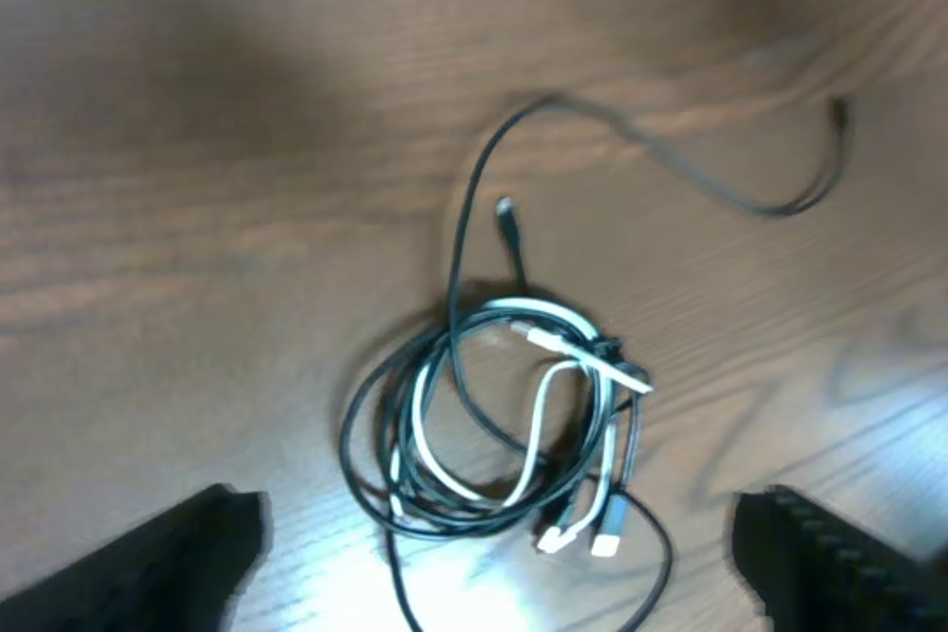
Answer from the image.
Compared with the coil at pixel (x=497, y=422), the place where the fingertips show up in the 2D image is lower.
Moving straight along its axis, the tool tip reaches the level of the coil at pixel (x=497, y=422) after 0.198 m.
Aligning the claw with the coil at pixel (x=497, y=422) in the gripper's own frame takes 0.002 m to the left and 0.127 m down.
